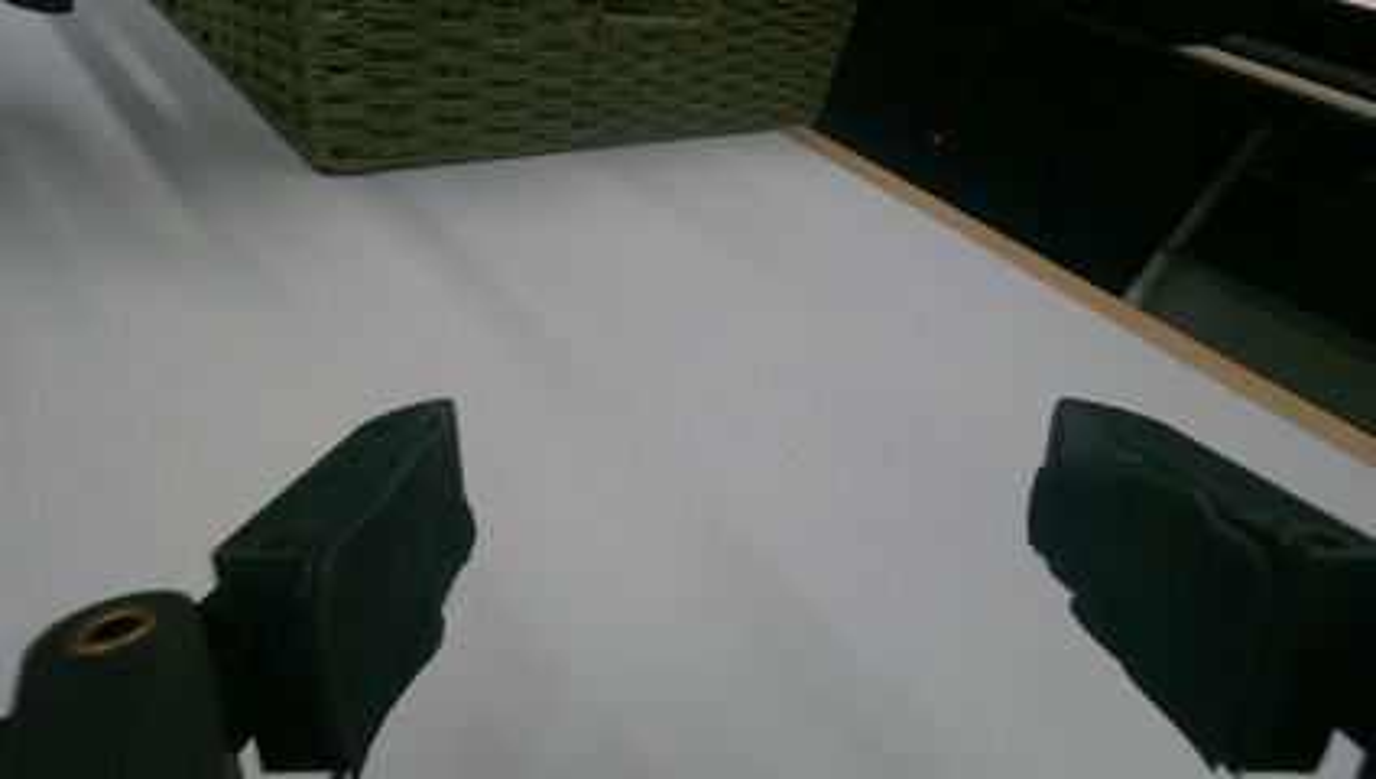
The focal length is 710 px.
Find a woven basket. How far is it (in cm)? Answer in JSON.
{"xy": [387, 82], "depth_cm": 31.3}
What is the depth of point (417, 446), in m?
0.08
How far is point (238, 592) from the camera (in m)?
0.06
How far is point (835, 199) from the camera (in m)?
0.43
